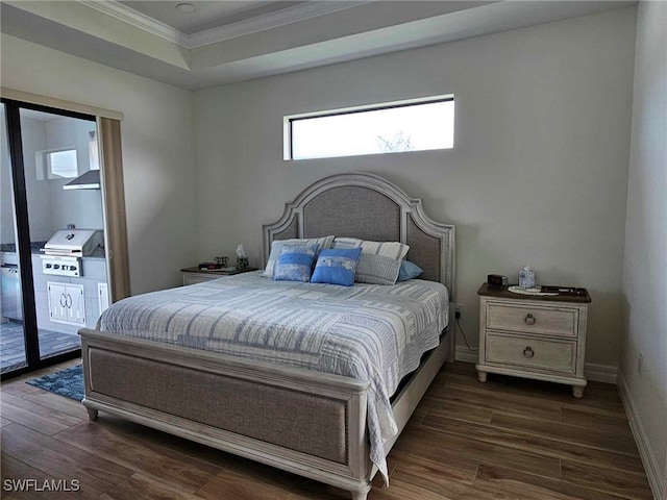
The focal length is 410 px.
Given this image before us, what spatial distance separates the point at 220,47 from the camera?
12.5ft

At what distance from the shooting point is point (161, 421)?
7.61ft

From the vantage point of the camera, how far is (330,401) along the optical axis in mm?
1824

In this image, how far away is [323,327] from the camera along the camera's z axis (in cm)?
202

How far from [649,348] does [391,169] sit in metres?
2.32

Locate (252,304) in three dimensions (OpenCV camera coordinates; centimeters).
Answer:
(-49, 33, 247)

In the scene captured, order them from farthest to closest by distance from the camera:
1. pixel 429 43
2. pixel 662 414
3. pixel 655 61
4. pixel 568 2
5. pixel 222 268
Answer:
1. pixel 222 268
2. pixel 429 43
3. pixel 568 2
4. pixel 655 61
5. pixel 662 414

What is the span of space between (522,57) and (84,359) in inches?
151

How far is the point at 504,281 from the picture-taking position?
3273mm

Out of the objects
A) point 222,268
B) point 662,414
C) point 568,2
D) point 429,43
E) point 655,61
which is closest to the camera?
point 662,414

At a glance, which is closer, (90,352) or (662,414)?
(662,414)

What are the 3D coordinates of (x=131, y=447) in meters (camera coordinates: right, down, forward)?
(-1.14, 1.11, 2.30)

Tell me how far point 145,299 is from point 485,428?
7.41 feet

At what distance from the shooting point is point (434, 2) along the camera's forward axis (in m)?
2.91

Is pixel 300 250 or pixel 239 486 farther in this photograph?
pixel 300 250

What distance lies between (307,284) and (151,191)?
7.45 feet

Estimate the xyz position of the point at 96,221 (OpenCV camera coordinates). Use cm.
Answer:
(-226, -27, 388)

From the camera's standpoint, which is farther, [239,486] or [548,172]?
[548,172]

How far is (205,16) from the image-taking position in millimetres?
3473

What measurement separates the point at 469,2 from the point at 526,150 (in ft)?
3.85

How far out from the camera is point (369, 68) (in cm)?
376

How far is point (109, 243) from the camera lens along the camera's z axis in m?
3.90

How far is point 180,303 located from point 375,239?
6.10 feet
